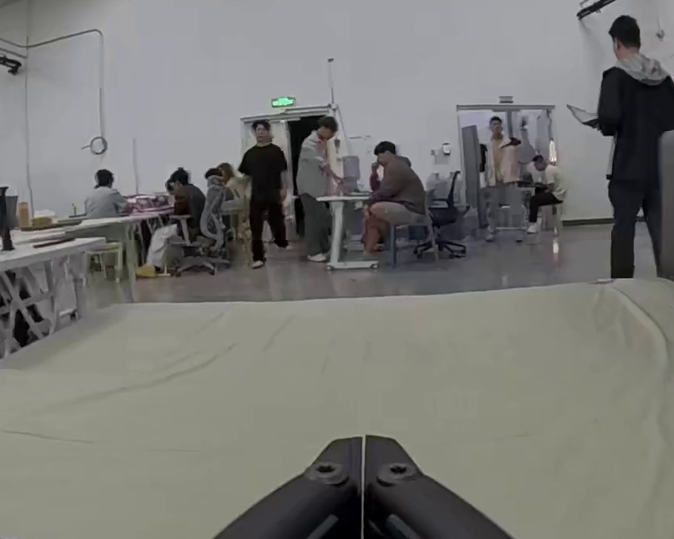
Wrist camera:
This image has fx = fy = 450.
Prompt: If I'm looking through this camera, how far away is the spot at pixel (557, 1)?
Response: Roughly 6248 millimetres.

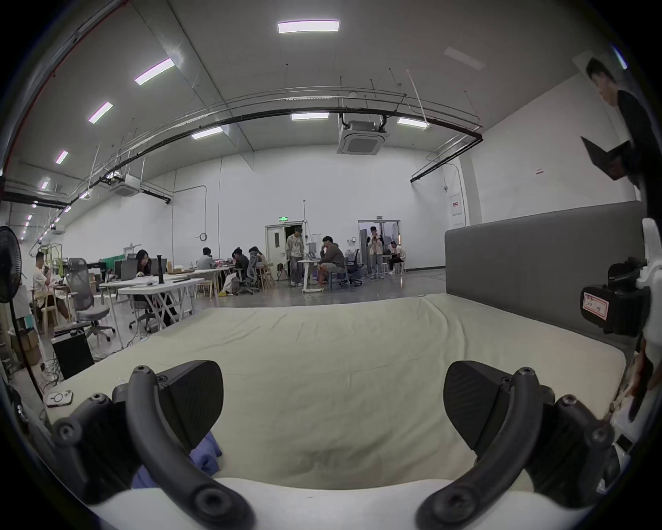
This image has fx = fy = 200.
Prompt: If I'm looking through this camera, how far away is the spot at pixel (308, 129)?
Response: Roughly 5839 millimetres.

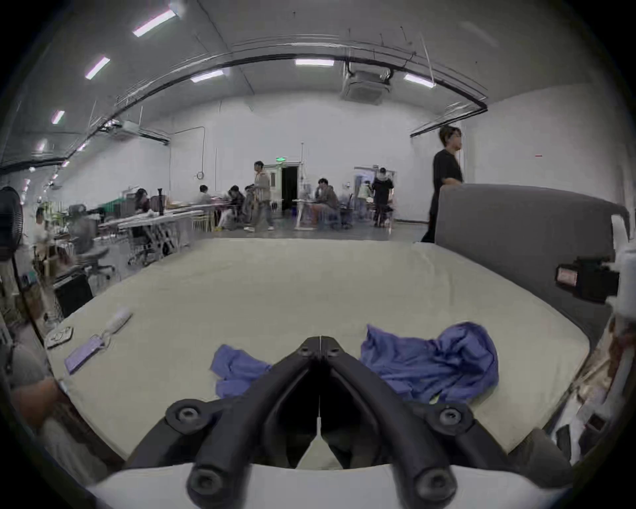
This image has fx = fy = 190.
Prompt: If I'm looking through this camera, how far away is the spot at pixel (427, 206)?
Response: Roughly 7095 millimetres.

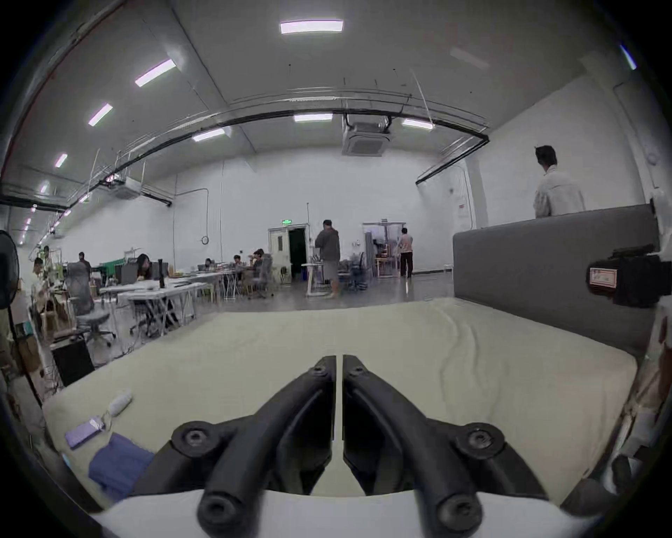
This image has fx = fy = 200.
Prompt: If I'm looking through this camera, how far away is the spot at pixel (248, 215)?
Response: Roughly 6819 millimetres.

